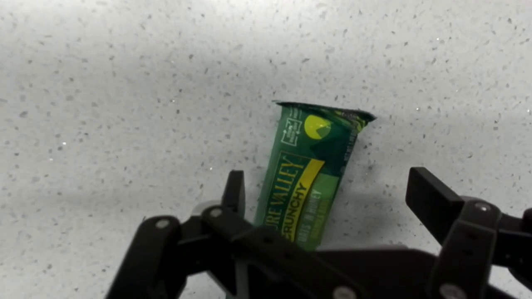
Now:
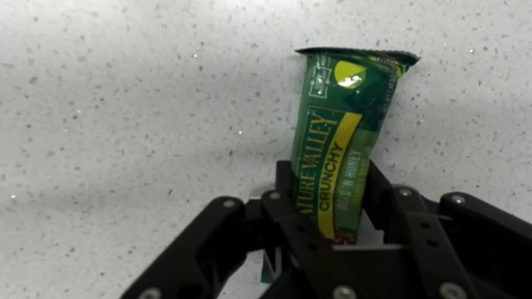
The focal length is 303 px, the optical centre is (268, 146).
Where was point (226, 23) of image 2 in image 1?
[203, 74]
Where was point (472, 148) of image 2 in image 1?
hidden
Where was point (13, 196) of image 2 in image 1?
out of view
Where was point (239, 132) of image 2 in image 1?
[210, 168]
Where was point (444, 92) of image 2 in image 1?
[393, 142]
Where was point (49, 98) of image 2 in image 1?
[38, 131]
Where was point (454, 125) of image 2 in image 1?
[401, 171]
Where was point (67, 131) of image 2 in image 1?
[52, 160]
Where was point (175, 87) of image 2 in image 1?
[154, 127]
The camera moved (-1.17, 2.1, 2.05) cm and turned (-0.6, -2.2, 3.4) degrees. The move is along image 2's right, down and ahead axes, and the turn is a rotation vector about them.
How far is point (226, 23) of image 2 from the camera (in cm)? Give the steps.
Same point in image 1: (203, 74)
Lens distortion: small
Corrected for the turn = (203, 74) rotated by (0.6, 2.2, -3.4) degrees = (211, 75)
Disparity in y = 75 − 23 = 52 px
Pixels from centre = 75 − 146 = -71 px
Depth = (focal length × move down − pixels from centre × move ahead) / disparity = (303 × 2.1 − (-71) × 2.05) / 52 = (636.3 − (-145.55)) / 52 = 781.85 / 52 = 15.0 cm
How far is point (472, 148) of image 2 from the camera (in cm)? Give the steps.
Same point in image 1: hidden, so can't triangulate
Depth by eye ≈ 17.8 cm
